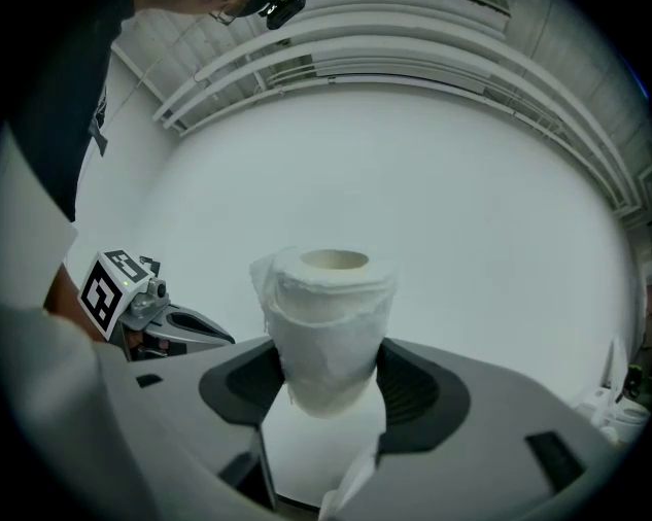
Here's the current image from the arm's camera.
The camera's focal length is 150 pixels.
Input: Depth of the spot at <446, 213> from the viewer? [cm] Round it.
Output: 46
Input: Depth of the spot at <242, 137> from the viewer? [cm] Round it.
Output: 77
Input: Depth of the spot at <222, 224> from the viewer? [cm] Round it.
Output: 63
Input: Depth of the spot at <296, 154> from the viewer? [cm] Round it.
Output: 65
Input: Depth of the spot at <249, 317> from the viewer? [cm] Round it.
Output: 50
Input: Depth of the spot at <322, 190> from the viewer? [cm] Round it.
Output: 57
